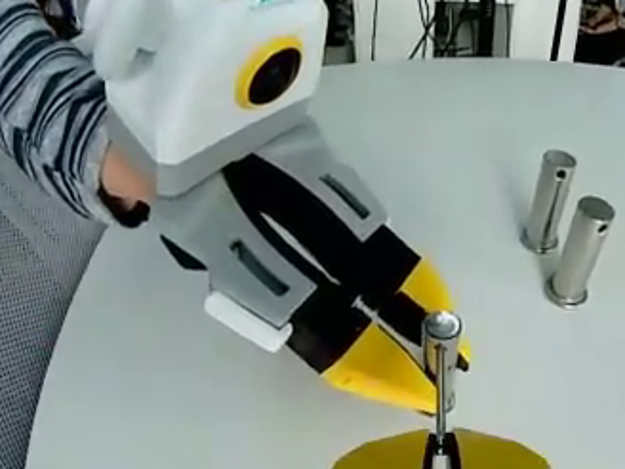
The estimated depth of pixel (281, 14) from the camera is 10.8cm.
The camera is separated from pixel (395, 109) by 40.2cm.
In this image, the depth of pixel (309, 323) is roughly 13.7cm.
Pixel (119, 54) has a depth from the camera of 10.6cm.
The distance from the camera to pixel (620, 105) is 37.4cm.
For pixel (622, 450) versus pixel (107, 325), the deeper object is pixel (107, 325).
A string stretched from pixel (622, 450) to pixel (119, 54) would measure 25.0cm.
